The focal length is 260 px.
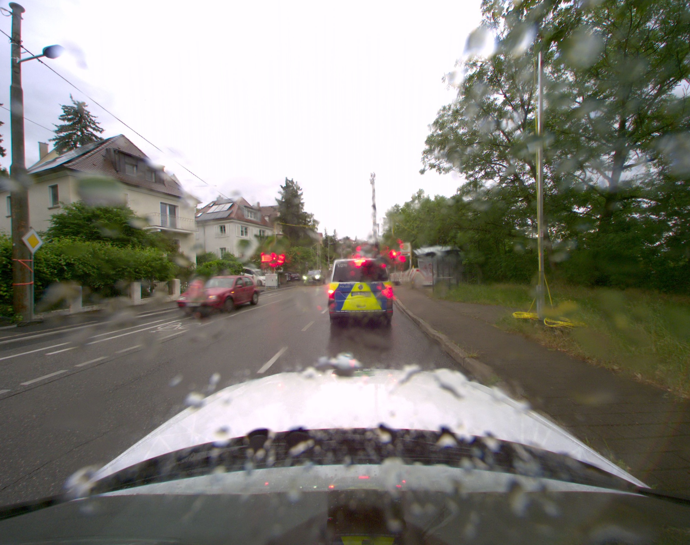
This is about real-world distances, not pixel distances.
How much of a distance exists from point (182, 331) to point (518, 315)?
819 centimetres

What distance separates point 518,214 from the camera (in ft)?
39.2

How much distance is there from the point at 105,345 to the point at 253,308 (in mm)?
5660

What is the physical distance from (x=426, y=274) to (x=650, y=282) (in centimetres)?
1076

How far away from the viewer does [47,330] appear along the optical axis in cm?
683

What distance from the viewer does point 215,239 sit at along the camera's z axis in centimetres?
3525

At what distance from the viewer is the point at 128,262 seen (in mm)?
11461

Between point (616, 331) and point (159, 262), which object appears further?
point (159, 262)

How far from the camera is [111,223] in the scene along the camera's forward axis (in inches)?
558

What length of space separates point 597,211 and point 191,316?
62.5 ft

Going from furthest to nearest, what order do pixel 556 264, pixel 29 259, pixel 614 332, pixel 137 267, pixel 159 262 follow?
pixel 556 264 > pixel 159 262 > pixel 137 267 > pixel 29 259 > pixel 614 332

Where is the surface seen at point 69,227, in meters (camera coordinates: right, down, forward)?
(-14.54, -2.20, 13.40)

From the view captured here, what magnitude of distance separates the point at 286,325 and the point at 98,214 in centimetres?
1339

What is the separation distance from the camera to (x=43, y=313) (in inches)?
331

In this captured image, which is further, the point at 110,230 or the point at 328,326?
the point at 110,230

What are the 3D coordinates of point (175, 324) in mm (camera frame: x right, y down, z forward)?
(-5320, 1601, 7871)

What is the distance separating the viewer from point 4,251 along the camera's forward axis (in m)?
7.48

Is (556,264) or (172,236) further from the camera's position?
(172,236)

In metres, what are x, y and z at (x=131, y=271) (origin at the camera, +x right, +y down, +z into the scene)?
(-9.73, 0.01, 11.50)

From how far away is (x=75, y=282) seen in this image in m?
9.58

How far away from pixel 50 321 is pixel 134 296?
3.81 meters

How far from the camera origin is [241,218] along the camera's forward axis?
117 feet

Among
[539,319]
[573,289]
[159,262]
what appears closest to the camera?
[539,319]
